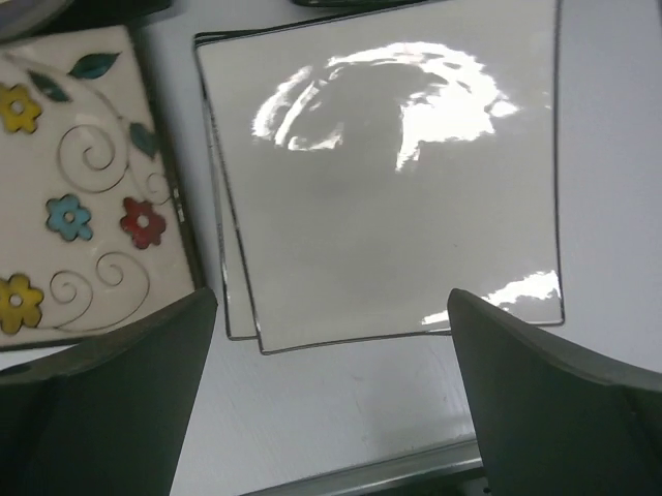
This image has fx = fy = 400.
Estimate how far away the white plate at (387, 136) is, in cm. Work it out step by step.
Physical size ≈ 22.7 cm
Edges: (230, 189), (553, 157)
Apparent size = √((553 − 230)² + (189 − 157)²) = 325 px
Distance from the camera = focal length × physical size / apparent size = 400 × 22.7 / 325 = 27.9 cm
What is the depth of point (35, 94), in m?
0.273
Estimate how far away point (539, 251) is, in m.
0.293
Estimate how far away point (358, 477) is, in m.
0.360
